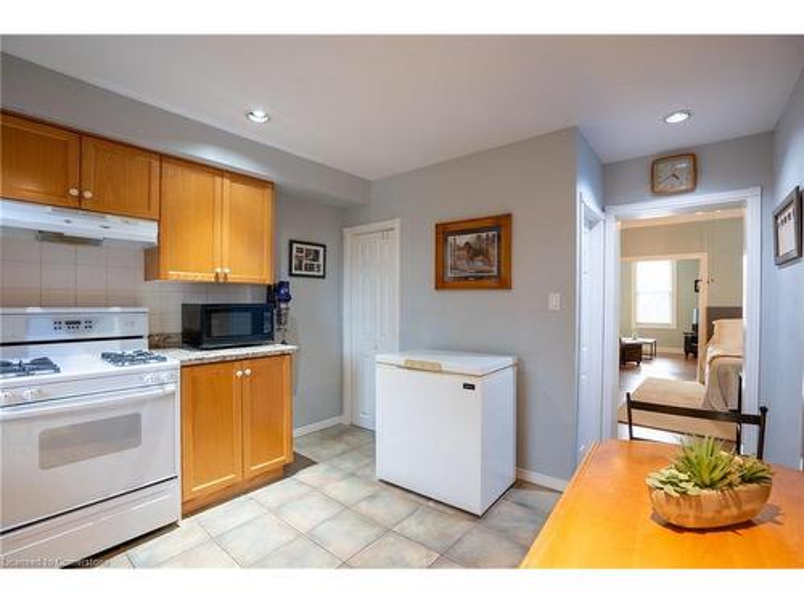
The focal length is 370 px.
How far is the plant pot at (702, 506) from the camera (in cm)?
82.4
